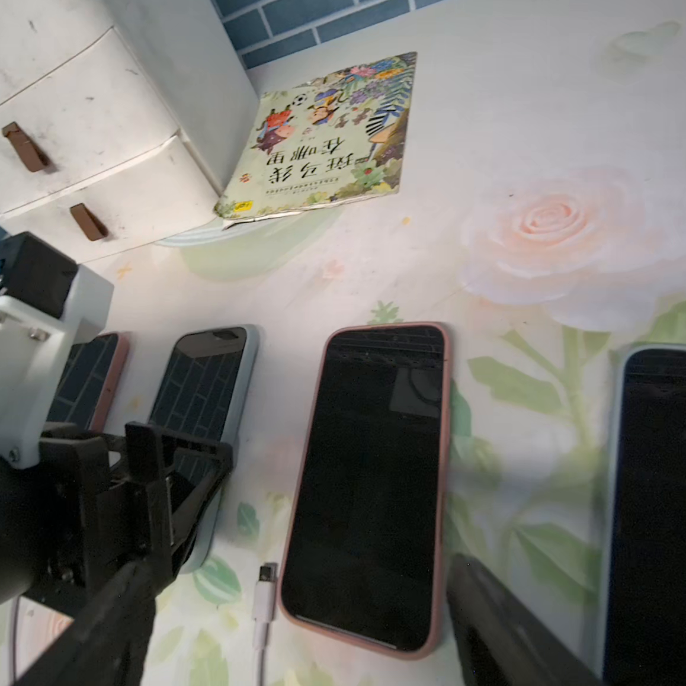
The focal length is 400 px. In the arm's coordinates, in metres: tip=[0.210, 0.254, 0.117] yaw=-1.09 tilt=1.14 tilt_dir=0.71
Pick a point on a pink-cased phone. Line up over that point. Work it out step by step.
Pink-cased phone: pixel (444, 422)
Spot straight below the gripper: (396, 611)
Error right in the picture: about 0.035 m
Error up in the picture: about 0.073 m
Picture right, in the arm's axes = (cos(yaw), sin(yaw)) = (cos(-1.09), sin(-1.09)) = (0.462, -0.887)
Picture up, in the arm's axes = (-sin(yaw), cos(yaw)) = (0.887, 0.462)
Move = error right * picture right + error up * picture up = 0.035 * (0.462, -0.887) + 0.073 * (0.887, 0.462) = (0.081, 0.003) m
New position = tip + move = (0.210, 0.254) + (0.081, 0.003) = (0.291, 0.257) m
Length of the move = sqrt(0.081^2 + 0.003^2) = 0.081 m
Lined up already (within 0.02 m)? 0.081 >= 0.02, so no
